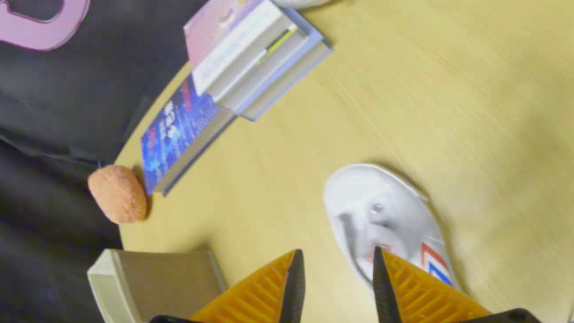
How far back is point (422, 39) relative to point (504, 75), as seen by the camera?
6.2 cm.
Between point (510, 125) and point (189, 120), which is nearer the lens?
Point (510, 125).
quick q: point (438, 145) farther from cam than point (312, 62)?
Nope.
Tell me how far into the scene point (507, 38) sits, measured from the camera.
21.8 cm.
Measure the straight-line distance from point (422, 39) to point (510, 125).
15.6 cm.
